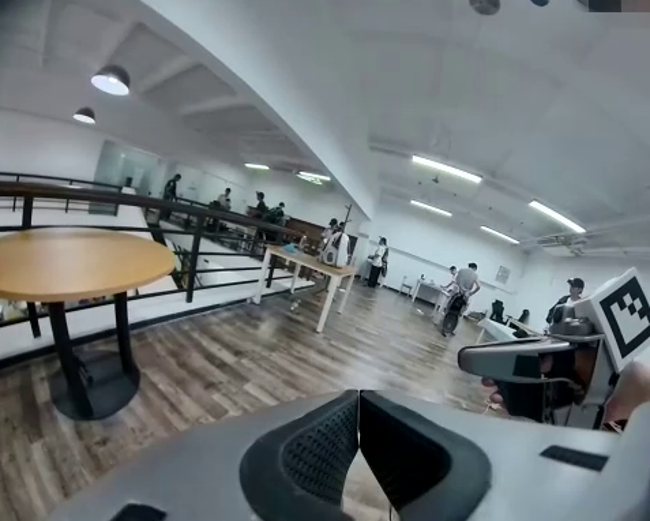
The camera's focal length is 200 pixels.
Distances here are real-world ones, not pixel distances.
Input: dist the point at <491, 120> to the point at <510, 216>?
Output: Approx. 376 centimeters
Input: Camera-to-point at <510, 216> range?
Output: Approx. 459 centimeters
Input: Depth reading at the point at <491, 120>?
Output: Approx. 230 centimeters
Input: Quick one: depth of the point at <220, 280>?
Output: Approx. 267 centimeters
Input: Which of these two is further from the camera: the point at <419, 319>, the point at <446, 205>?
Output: The point at <446, 205>
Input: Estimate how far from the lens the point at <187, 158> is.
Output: Approx. 573 centimeters
